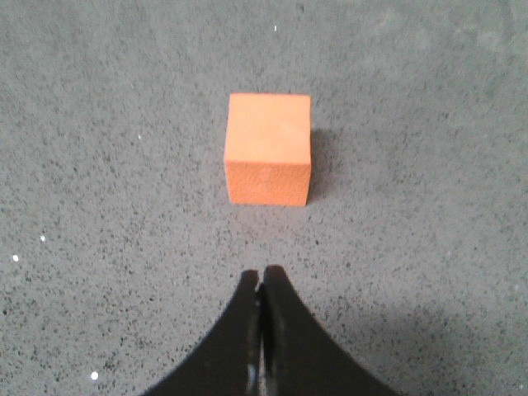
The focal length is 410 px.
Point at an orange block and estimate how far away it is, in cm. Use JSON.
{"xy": [266, 156], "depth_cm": 27.0}
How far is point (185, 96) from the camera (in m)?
0.381
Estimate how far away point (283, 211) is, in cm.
31.5
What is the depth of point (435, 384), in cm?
24.9
